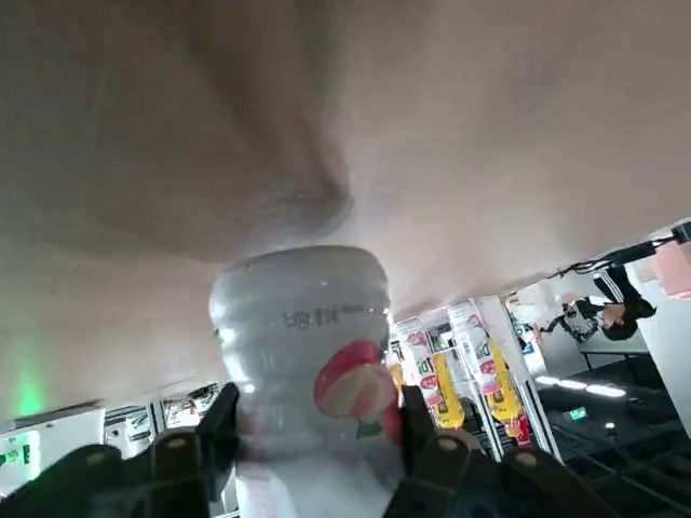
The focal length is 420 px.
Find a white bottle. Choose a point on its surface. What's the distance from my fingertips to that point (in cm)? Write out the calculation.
Where the fingertips would meet: at (325, 400), depth ≈ 15.6 cm
White bottle: at (298, 315), depth ≈ 11.2 cm
Ahead = object depth - fingertip depth = 11.2 - 15.6 = -4.4 cm
Right of the fingertips ≈ -0.5 cm
Down from the fingertips ≈ -3.7 cm
Straight-line distance = √(ahead² + right² + down²) = √((-4.4)² + (-0.5)² + (-3.7)²) = 5.8 cm
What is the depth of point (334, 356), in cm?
11.2
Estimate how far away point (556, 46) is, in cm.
8.8
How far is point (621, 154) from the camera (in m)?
0.178
